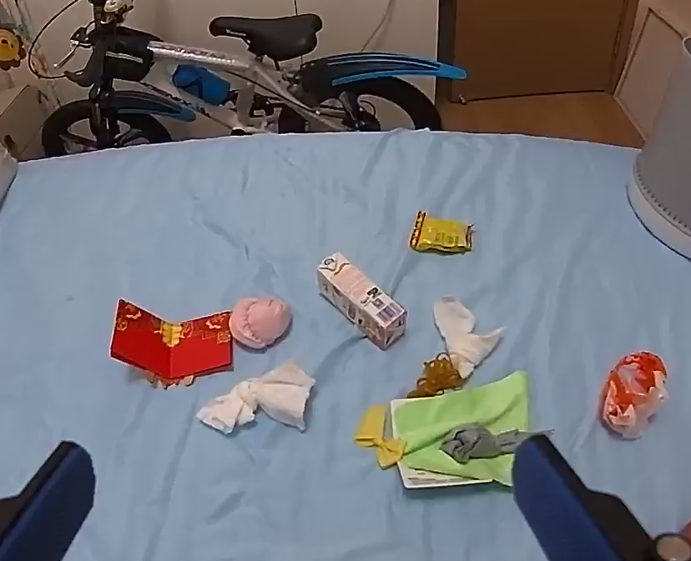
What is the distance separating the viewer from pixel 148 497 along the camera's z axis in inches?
19.21

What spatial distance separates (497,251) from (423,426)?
0.29 metres

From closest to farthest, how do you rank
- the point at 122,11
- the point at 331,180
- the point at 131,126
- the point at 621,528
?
1. the point at 621,528
2. the point at 331,180
3. the point at 122,11
4. the point at 131,126

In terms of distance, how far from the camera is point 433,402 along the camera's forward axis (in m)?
0.55

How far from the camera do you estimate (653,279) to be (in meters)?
0.67

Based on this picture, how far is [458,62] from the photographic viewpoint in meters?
1.76

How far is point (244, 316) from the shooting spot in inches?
23.48

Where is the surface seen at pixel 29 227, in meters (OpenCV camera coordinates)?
(-0.558, -0.100, 0.790)

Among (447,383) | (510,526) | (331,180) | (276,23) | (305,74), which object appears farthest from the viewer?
(305,74)

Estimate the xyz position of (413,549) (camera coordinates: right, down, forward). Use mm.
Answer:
(72, 263, 454)

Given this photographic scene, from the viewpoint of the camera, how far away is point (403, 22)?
1.32 metres

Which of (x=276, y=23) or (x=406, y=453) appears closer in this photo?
(x=406, y=453)

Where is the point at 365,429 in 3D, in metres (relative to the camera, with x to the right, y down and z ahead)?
(0.023, 0.160, 0.537)

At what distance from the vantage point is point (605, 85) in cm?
199.1

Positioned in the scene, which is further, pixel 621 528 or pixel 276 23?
pixel 276 23

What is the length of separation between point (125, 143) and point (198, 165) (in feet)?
2.17

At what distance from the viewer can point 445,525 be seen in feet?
1.54

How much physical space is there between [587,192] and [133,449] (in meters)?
0.78

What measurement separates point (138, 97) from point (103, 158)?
0.43 metres

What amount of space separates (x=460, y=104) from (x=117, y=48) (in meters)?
1.30

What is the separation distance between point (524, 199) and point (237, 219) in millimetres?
449

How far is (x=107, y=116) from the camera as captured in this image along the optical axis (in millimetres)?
1241
